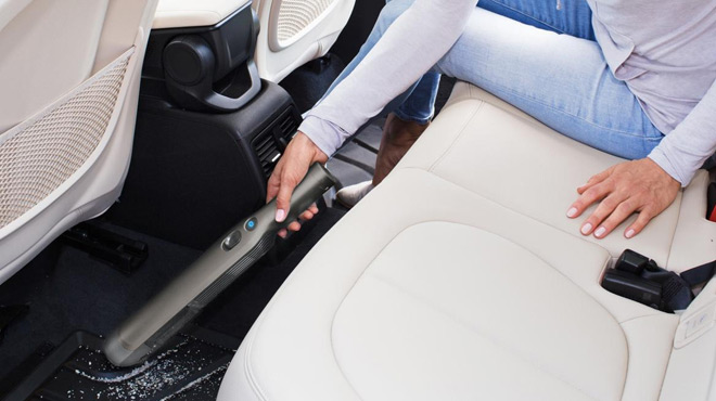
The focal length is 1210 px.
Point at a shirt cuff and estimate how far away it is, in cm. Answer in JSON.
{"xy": [669, 166], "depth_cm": 177.0}
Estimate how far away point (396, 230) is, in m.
1.622
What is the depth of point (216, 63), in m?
1.864
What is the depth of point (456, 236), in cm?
161.9
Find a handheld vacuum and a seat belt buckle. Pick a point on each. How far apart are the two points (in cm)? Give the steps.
Handheld vacuum: at (208, 275), depth ≈ 184.2 cm
Seat belt buckle: at (634, 287), depth ≈ 159.7 cm
Offset in the image plane ≈ 58.9 cm
Depth offset = 184.2 - 159.7 = 24.5 cm
Total distance = √(offset in the image plane² + depth offset²) = √(58.9² + 24.5²) = 63.8 cm
